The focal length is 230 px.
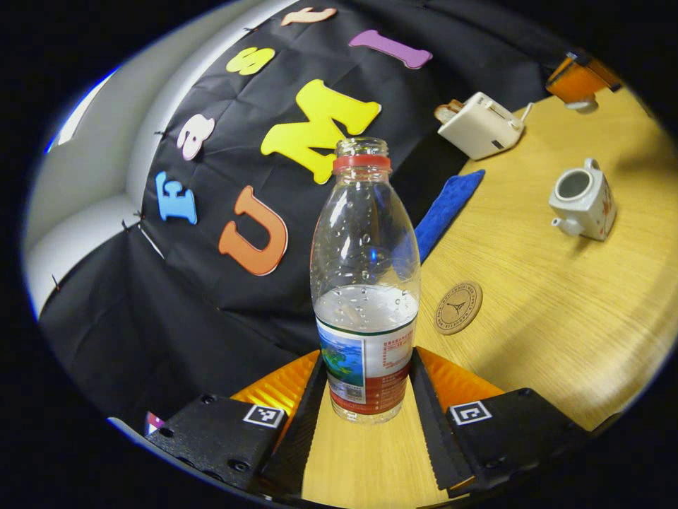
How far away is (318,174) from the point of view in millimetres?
667

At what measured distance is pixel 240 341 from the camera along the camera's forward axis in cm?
79.0

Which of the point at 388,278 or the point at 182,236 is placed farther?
the point at 182,236

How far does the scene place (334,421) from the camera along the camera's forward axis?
0.338 meters

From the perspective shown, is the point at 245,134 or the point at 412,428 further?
the point at 245,134

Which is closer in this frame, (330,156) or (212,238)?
(330,156)

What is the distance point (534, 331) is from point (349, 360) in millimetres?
182

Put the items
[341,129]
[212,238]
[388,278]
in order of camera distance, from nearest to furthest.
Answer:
1. [388,278]
2. [341,129]
3. [212,238]

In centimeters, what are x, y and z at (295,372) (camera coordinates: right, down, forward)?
(-2.7, 7.5, 11.1)

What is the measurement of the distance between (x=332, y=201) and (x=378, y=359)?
9.3 cm

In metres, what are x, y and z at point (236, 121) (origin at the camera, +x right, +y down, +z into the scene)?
(-0.409, -0.563, 0.653)

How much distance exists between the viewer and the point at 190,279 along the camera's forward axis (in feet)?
2.792

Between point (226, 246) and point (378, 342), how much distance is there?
0.824 meters

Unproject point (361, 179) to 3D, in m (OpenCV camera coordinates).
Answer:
(0.010, -0.042, 0.104)

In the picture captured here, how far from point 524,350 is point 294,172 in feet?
2.454

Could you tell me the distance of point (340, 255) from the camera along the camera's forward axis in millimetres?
103

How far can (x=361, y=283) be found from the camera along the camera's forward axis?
0.100 m

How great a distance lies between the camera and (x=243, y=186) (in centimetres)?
71.8

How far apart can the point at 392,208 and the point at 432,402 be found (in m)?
0.104

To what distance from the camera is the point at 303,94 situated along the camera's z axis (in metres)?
0.597

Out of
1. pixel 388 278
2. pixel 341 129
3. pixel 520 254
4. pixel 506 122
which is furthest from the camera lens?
pixel 341 129

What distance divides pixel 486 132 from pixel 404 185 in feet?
1.052

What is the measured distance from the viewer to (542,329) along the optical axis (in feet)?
0.435
